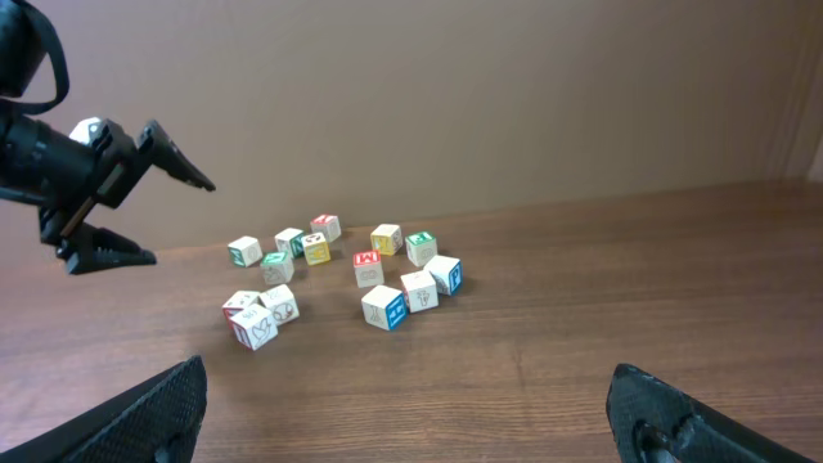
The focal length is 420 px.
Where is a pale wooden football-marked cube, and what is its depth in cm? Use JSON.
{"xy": [252, 322], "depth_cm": 40.4}
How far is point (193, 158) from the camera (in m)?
0.61
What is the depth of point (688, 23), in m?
0.51
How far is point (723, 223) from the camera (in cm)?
50.5
